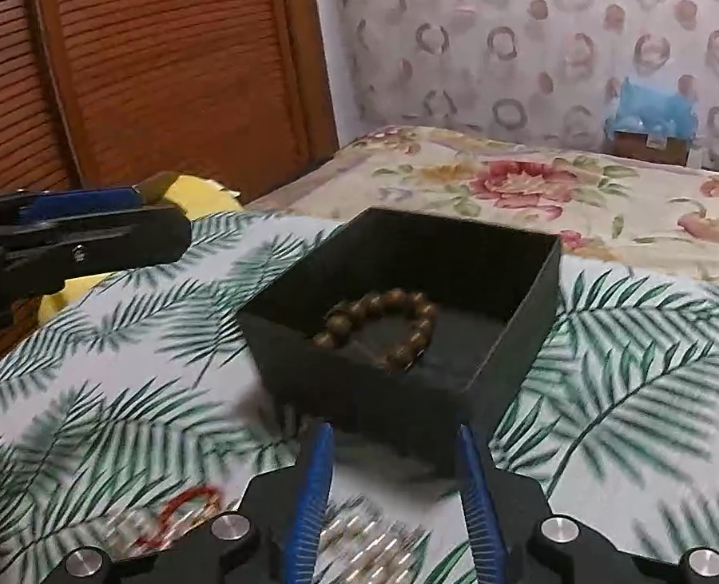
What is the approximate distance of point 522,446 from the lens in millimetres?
210

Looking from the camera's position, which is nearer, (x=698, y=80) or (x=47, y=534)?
(x=47, y=534)

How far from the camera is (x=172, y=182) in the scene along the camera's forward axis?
0.79 meters

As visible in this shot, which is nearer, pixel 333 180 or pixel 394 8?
pixel 333 180

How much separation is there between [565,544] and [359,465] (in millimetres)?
162

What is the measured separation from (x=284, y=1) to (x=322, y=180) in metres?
0.56

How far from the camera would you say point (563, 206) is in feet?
3.39

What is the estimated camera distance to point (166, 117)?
39.74 inches

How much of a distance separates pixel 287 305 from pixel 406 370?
0.242 feet

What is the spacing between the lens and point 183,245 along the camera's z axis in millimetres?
154

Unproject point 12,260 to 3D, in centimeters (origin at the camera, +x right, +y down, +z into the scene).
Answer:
(-9.0, -0.9, 10.4)

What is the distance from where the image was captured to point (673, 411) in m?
0.20

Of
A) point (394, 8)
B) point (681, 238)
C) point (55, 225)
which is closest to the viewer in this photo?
point (55, 225)

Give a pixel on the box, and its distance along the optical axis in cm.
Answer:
[518,325], 20.7 cm

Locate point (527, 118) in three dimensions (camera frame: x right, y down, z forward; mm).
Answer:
(720, -763, 1965)

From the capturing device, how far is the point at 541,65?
5.942ft

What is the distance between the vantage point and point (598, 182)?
1.11m

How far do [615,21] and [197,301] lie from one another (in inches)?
77.28
